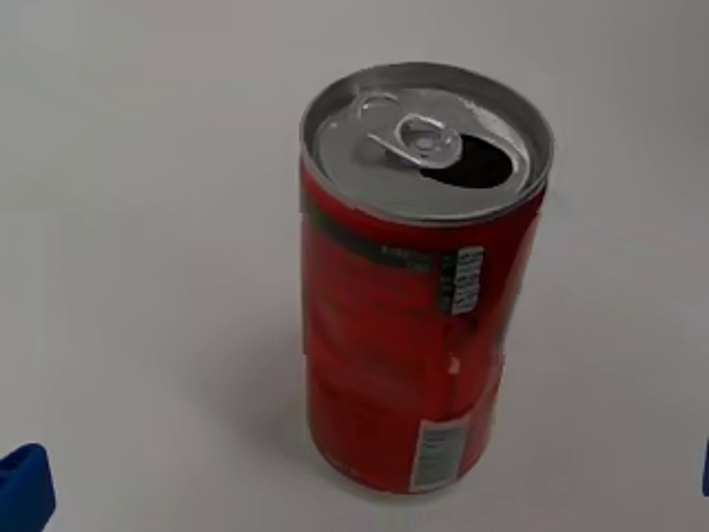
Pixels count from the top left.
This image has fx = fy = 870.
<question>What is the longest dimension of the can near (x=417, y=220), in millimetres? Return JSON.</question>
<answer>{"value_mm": 110}</answer>
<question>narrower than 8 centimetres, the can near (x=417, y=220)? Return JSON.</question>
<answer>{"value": true}</answer>
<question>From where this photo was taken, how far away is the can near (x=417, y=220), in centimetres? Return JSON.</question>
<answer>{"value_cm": 17}</answer>
